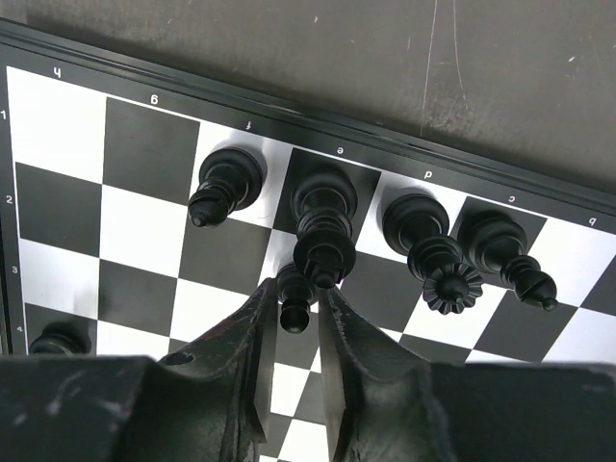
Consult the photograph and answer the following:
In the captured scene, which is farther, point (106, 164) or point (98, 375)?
point (106, 164)

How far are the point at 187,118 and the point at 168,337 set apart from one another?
0.11m

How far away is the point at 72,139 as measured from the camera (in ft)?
0.47

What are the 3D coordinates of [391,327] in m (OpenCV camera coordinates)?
(0.039, 0.044, 0.176)

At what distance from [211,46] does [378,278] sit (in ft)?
0.39

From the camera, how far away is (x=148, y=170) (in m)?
0.15

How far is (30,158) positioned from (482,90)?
183mm

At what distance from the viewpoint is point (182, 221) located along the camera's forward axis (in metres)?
0.16

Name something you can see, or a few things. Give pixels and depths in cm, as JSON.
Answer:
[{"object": "queen", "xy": [433, 250], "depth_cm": 11.6}, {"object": "king", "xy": [322, 226], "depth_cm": 10.9}, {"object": "black pawn", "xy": [294, 297], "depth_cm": 14.5}, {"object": "bishop", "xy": [226, 183], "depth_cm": 12.2}]

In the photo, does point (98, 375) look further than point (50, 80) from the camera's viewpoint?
No

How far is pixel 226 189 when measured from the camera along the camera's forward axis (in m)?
0.12

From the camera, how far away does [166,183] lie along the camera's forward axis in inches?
5.92

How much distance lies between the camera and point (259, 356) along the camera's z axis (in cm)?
9.2

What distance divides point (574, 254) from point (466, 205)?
0.05 meters

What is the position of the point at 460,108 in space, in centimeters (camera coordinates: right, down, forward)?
(6.3, -5.2, 15.4)

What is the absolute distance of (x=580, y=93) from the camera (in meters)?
0.15

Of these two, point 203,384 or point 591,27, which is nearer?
point 203,384

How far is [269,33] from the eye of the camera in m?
0.14
